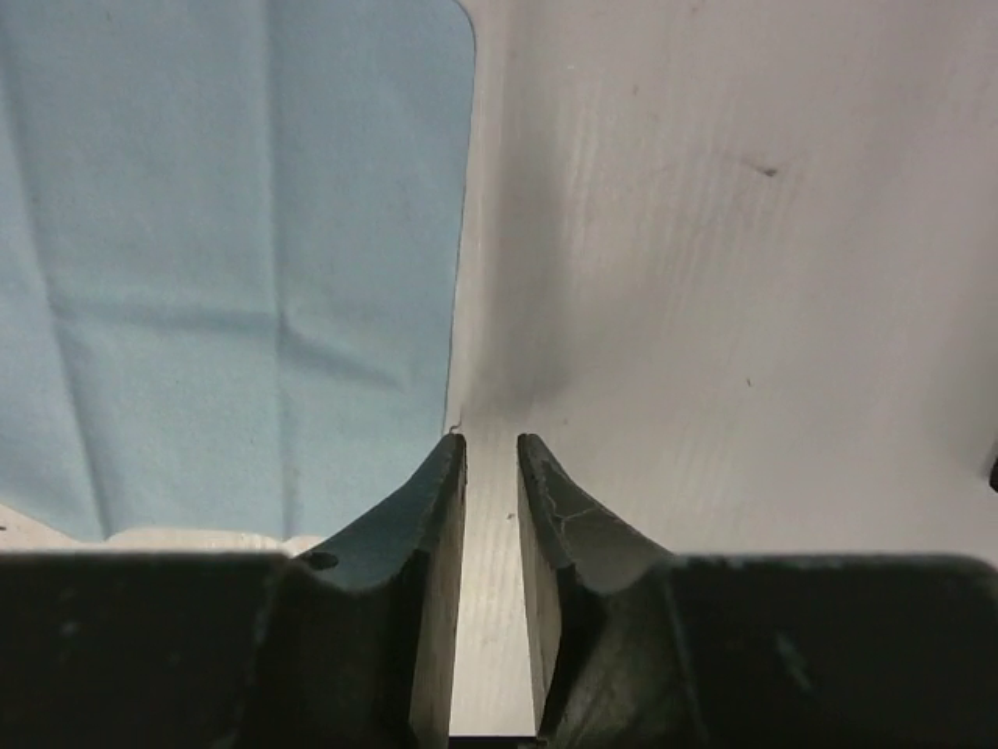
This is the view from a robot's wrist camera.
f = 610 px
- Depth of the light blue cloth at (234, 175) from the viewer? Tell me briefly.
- 5 inches, roughly.
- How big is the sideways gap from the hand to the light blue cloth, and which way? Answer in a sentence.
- It's 2 inches to the left.
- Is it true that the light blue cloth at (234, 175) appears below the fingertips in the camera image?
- No.
